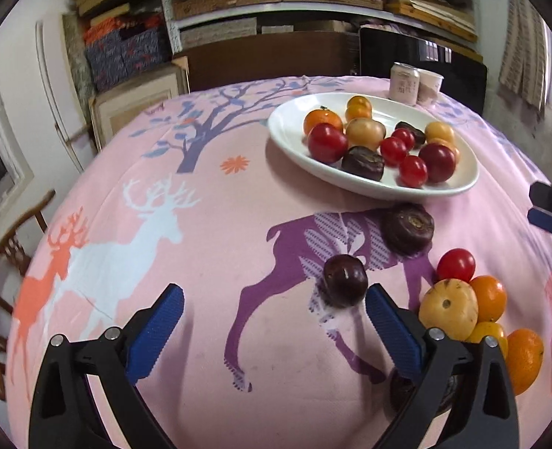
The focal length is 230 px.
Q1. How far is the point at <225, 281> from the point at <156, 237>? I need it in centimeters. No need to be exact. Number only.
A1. 8

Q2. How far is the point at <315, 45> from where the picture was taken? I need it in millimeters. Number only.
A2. 858

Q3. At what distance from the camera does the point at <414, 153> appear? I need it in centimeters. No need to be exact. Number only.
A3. 23

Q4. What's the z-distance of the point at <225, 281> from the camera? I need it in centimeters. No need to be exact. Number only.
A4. 15

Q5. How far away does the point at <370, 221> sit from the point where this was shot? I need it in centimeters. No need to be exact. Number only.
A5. 17

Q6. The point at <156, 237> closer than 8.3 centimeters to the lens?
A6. no

